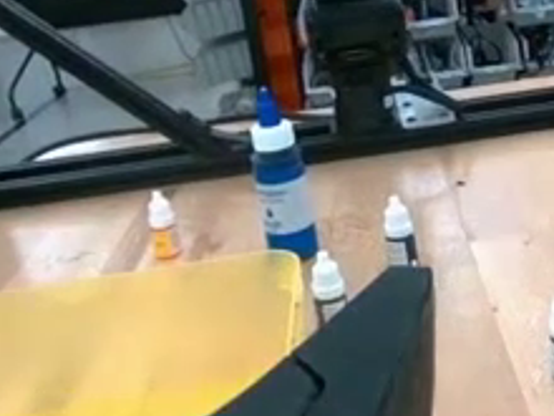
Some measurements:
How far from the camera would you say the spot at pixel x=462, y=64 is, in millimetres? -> around 2344 millimetres
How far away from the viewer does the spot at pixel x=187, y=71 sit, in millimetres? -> around 3604 millimetres
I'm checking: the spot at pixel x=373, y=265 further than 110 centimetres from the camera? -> nope
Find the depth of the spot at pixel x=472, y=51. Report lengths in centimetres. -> around 234.7 centimetres
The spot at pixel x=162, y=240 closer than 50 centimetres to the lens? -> nope
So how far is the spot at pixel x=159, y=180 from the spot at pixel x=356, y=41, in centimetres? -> around 22.0 centimetres
